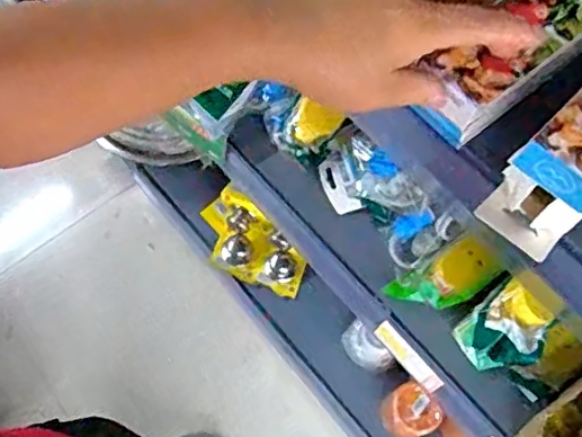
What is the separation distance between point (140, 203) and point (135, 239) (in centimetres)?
8.7

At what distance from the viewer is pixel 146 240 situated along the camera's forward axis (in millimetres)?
1479

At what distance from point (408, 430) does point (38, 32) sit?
0.886 meters

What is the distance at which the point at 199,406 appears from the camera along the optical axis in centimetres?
130.7

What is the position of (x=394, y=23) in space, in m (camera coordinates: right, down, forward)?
(0.056, -0.105, 0.343)

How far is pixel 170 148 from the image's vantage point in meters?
1.191

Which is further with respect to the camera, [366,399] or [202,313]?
[202,313]

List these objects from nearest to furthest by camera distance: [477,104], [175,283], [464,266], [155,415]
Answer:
[477,104]
[464,266]
[155,415]
[175,283]

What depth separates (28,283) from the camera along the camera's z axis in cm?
144.8

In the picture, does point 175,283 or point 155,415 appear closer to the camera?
point 155,415

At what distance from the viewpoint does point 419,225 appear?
76.1 centimetres

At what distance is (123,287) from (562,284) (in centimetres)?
120.2

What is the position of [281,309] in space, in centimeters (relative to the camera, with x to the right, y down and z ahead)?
(-1.8, 17.6, 122.4)

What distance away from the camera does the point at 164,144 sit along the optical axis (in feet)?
3.889

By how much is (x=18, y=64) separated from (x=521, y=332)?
561 millimetres

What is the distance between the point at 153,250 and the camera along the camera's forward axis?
1474mm

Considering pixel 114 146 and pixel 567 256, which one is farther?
pixel 114 146

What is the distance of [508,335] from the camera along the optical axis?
0.676 metres

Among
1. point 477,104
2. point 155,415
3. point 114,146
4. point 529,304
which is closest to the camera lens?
point 477,104

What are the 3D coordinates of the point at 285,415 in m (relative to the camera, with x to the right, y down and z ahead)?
(-0.012, 0.398, 1.275)

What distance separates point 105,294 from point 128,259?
0.097 metres

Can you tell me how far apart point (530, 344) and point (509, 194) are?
13.68 inches

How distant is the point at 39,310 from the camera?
1.433 meters
